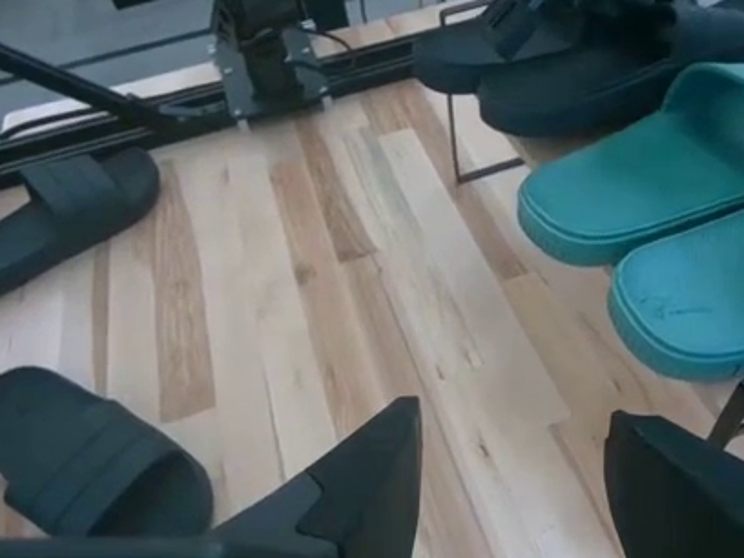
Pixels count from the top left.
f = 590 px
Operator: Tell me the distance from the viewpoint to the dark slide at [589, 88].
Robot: About 420 mm.
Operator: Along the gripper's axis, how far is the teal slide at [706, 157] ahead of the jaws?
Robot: Looks like 282 mm.
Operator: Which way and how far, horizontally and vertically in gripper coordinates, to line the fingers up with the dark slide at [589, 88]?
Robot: The gripper should go 83 mm right and 59 mm up.
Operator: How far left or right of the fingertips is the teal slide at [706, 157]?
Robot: Maybe 144 mm right.
